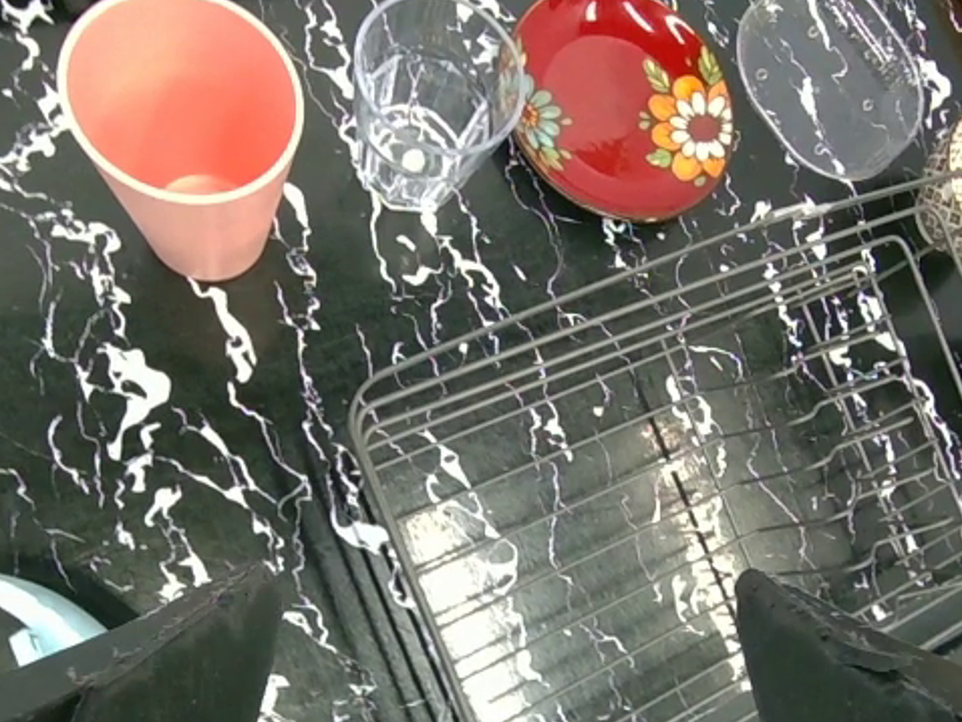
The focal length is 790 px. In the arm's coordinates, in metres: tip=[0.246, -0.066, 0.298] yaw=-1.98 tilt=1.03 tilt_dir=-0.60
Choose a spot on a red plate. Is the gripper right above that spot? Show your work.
Red plate: at (626, 117)
Where the gripper would land: (349, 576)
Gap right in the image ≈ 0.160 m
Gap up in the image ≈ 0.292 m
Image right, in the arm's axes = (cos(yaw), sin(yaw)) = (cos(-1.98), sin(-1.98)) = (-0.398, -0.917)
Image up, in the arm's axes = (-sin(yaw), cos(yaw)) = (0.917, -0.398)
Move = gap right × image right + gap up × image up = 0.160 × (-0.398, -0.917) + 0.292 × (0.917, -0.398) = (0.204, -0.263) m
Goal = tip + move = (0.246, -0.066) + (0.204, -0.263) = (0.450, -0.329) m
Length of the move = √(0.204² + (-0.263)²) = 0.333 m
Lined up (within 0.02 m)? 0.333 ≥ 0.02, so no
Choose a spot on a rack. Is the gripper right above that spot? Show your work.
Rack: at (755, 399)
Where the gripper would land: (349, 576)
Gap right in the image ≈ 0.256 m
Gap up in the image ≈ 0.119 m
Image right, in the arm's axes = (cos(yaw), sin(yaw)) = (cos(-1.98), sin(-1.98)) = (-0.398, -0.917)
Image up, in the arm's axes = (-sin(yaw), cos(yaw)) = (0.917, -0.398)
Move = gap right × image right + gap up × image up = 0.256 × (-0.398, -0.917) + 0.119 × (0.917, -0.398) = (0.007, -0.282) m
Goal = tip + move = (0.246, -0.066) + (0.007, -0.282) = (0.253, -0.348) m
Length of the move = √(0.007² + (-0.282)²) = 0.282 m
Lined up (within 0.02 m)? 0.282 ≥ 0.02, so no
